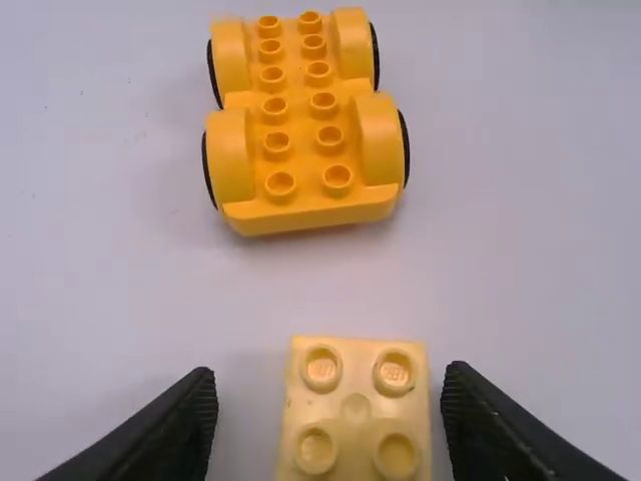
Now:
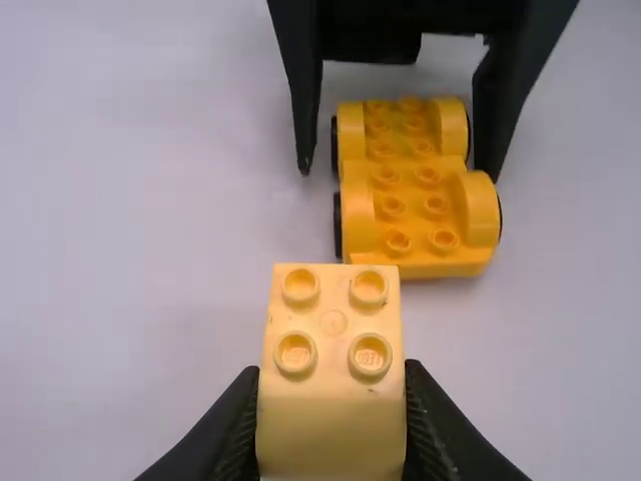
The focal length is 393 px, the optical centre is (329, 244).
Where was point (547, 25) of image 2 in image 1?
moved
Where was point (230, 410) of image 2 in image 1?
on the gripper
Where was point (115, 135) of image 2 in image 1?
out of view
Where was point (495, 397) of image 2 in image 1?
hidden
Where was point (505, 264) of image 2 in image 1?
[418, 200]
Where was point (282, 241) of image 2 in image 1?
[156, 201]
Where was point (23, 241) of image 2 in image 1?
out of view
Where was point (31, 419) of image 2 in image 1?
out of view
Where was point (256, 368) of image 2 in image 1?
on the gripper
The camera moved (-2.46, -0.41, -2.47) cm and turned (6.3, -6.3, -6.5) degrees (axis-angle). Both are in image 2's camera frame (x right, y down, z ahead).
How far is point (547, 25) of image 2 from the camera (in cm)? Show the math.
In image 1: it moved, so can't triangulate
Depth: about 14.8 cm
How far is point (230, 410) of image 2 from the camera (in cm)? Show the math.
In image 1: it moves with the camera, so can't triangulate
Depth: about 6.9 cm
